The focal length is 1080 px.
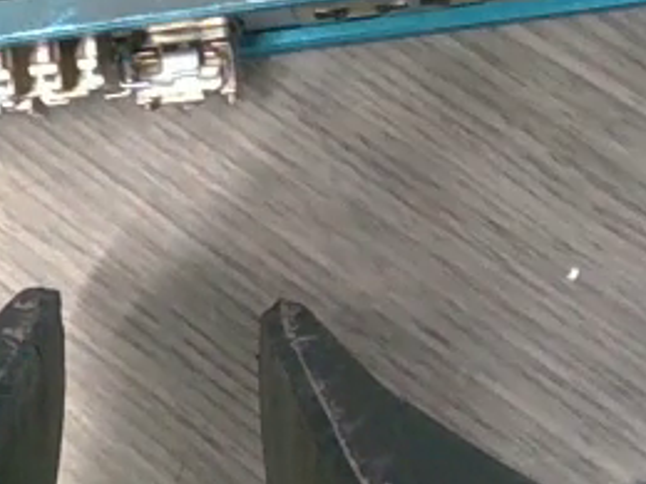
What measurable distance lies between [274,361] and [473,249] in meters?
0.046

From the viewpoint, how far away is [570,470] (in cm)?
15.6

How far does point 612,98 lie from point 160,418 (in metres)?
0.080

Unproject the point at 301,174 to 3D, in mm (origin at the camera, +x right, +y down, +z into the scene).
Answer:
(-4, -10, 159)

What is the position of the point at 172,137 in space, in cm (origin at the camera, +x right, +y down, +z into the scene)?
(-2.3, -1.6, 16.1)

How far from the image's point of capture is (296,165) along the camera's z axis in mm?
159

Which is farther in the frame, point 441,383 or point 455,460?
point 441,383

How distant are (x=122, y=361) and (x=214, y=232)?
2.4cm

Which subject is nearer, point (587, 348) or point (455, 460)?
point (455, 460)

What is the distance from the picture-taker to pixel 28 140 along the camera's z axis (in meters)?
0.163

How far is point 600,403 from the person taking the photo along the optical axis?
0.510ft

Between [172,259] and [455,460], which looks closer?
[455,460]

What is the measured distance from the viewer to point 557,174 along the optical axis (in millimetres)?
157

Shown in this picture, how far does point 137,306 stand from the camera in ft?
0.528

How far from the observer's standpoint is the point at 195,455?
160 mm

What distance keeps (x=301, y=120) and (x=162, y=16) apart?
0.044 m

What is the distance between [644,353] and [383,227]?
0.039m

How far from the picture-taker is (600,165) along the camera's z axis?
156 mm

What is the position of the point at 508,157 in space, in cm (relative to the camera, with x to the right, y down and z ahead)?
(2.6, -1.2, 15.7)

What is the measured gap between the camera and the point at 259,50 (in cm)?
15.6
